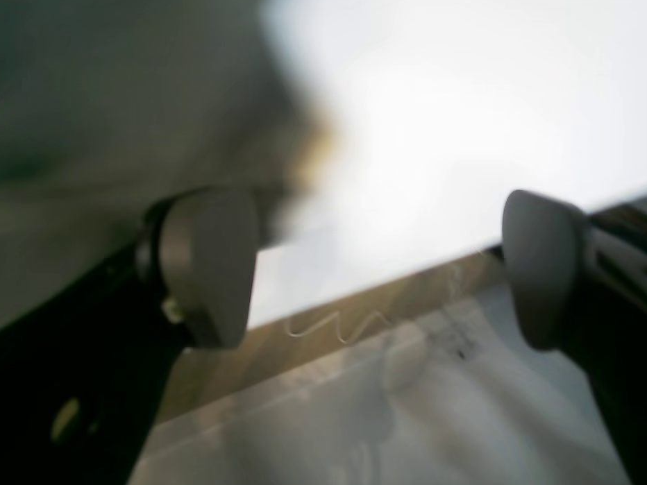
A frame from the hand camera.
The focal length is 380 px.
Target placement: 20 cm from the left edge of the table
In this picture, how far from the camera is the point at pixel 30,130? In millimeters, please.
Around 128 mm.
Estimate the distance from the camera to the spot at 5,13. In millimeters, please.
About 112 mm.
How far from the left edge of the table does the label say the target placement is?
The label puts the target placement 20 cm from the left edge of the table.
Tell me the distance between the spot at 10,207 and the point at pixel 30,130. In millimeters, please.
approx 28 mm
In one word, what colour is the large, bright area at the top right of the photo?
White
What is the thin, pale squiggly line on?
The brown strip
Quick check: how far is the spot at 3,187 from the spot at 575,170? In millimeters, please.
approx 341 mm
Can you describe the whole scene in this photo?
Two dark gripper fingers reach in from the left and right sides of a blurry view. Between them is a very bright white area, with a brown strip carrying a thin, pale squiggly line along its lower edge. Below the strip is a pale greyish surface, and the upper left is dim and out of focus.
